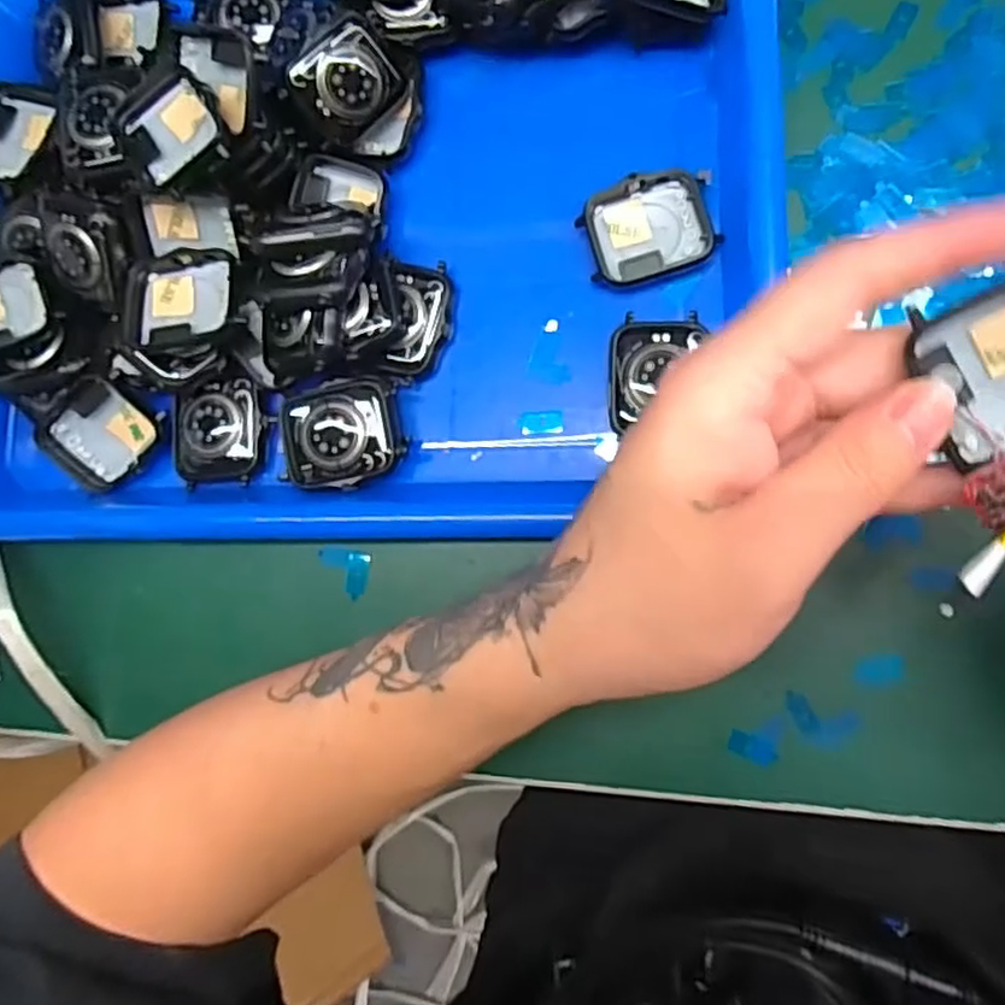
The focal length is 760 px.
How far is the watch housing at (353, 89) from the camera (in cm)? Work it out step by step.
Edge pixels: (299, 115), (384, 46)
Physical size: about 4.1 cm
Size in the image = sqrt((384 - 299)^2 + (115 - 46)^2) = 109 px
Distance from the camera = focal length * physical size / size in the image = 760 * 4.1 / 109 = 28.6 cm
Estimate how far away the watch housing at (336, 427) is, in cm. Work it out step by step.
Edge pixels: (282, 435), (403, 435)
Physical size: about 4.5 cm
Size in the image = 403 - 282 = 121 px
Distance from the camera = focal length * physical size / size in the image = 760 * 4.5 / 121 = 28.3 cm
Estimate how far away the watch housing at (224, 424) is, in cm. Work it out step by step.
Edge pixels: (221, 377), (221, 482)
Physical size: about 4.1 cm
Size in the image = 482 - 377 = 105 px
Distance from the camera = focal length * physical size / size in the image = 760 * 4.1 / 105 = 29.7 cm
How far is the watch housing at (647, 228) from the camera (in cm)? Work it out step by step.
Edge pixels: (577, 221), (704, 181)
Physical size: about 5.0 cm
Size in the image = sqrt((704 - 577)^2 + (221 - 181)^2) = 133 px
Distance from the camera = focal length * physical size / size in the image = 760 * 5.0 / 133 = 28.6 cm
